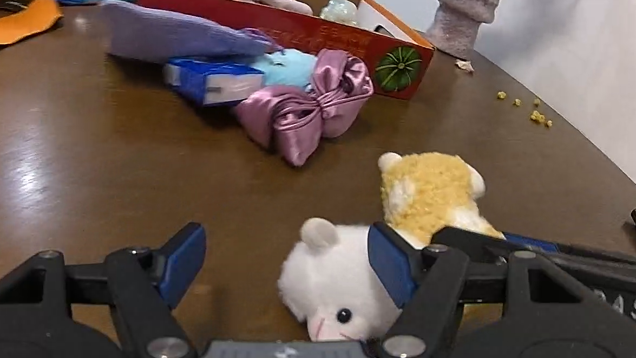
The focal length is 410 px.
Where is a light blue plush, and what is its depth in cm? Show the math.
Position in the image: (288, 67)
Edge pixels: (250, 64), (313, 70)
Size in pixels = sqrt((313 - 250)^2 + (70 - 64)^2) = 63 px
Actual size: about 5.3 cm
Depth = focal length * actual size / size in pixels = 410 * 5.3 / 63 = 34.5 cm
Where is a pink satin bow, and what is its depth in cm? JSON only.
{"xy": [306, 108], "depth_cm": 30.1}
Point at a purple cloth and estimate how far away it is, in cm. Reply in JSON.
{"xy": [176, 36], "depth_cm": 30.7}
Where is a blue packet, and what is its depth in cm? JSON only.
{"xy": [213, 83], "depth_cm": 28.5}
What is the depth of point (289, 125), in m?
0.28
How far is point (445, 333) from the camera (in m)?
0.06
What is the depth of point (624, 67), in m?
0.58
